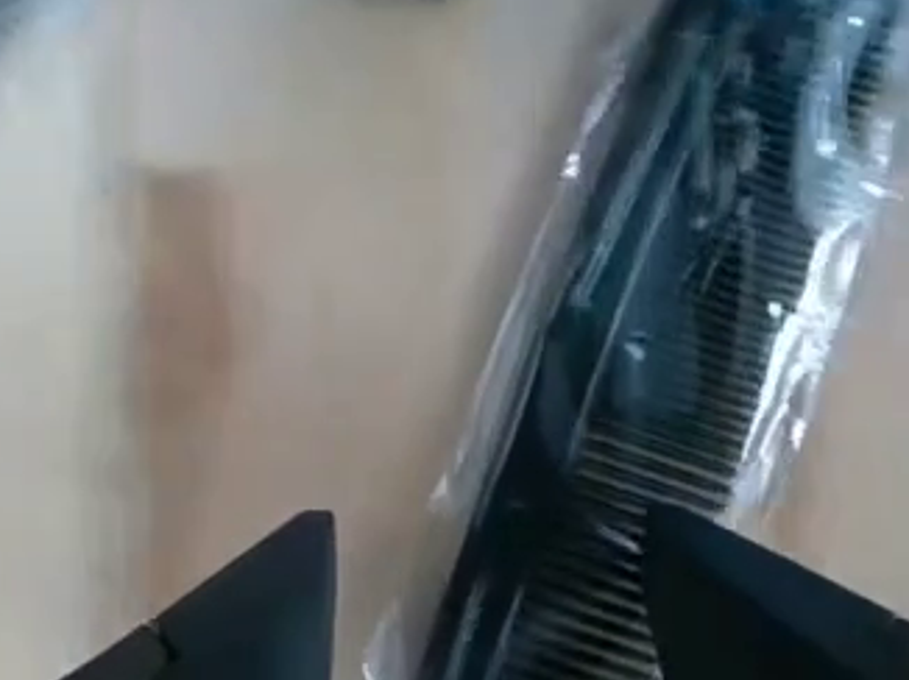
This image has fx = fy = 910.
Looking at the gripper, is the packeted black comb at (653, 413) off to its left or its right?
Right.
